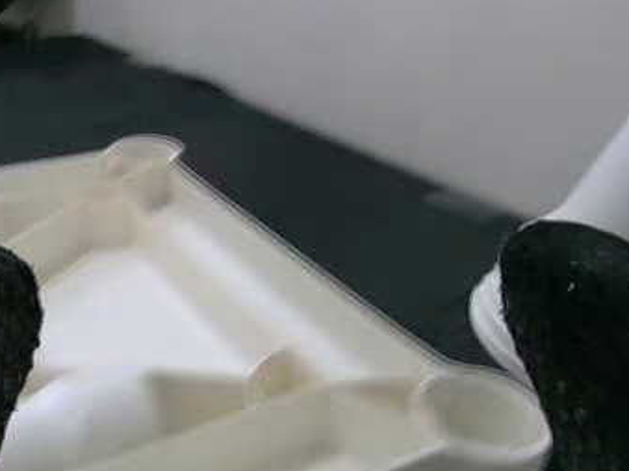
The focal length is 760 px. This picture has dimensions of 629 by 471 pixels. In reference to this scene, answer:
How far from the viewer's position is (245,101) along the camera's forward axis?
781 millimetres

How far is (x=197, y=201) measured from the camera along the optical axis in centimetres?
47.6

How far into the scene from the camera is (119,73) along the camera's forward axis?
823 millimetres

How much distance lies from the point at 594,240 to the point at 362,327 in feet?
0.890

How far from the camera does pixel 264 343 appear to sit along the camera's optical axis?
36.4 centimetres

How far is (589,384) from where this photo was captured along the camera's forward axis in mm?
86

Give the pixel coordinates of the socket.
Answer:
(481, 410)

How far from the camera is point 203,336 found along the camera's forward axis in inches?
14.87

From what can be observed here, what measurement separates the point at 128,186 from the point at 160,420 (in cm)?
23.5

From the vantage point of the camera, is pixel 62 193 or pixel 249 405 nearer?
pixel 249 405

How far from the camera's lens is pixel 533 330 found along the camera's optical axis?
95 millimetres

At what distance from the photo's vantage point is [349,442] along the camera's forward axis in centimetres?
29.1

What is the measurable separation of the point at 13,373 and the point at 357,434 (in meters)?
0.218

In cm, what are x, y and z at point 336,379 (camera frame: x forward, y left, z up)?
(33.8, -0.9, -6.2)

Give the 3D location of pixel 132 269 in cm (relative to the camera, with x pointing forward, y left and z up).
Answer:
(43.1, 10.4, -2.0)

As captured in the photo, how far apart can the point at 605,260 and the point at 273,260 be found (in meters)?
0.332
